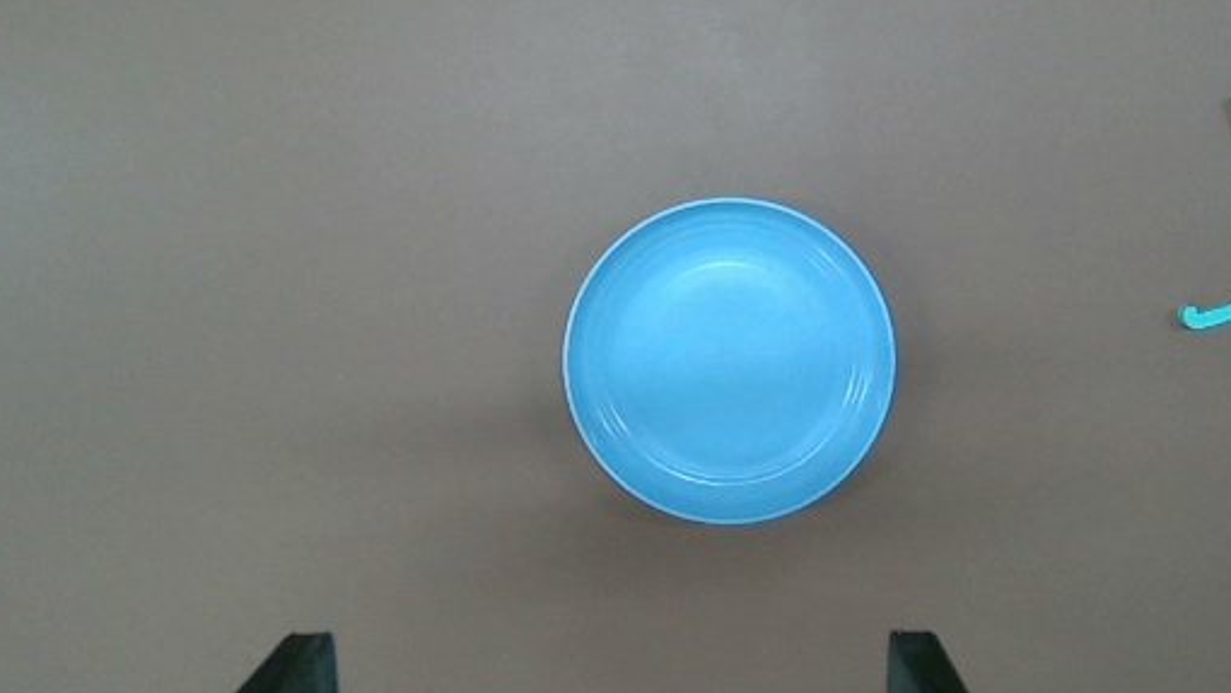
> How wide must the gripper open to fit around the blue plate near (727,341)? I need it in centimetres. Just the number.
19.5
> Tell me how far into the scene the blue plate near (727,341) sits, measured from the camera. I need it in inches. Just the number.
22.6
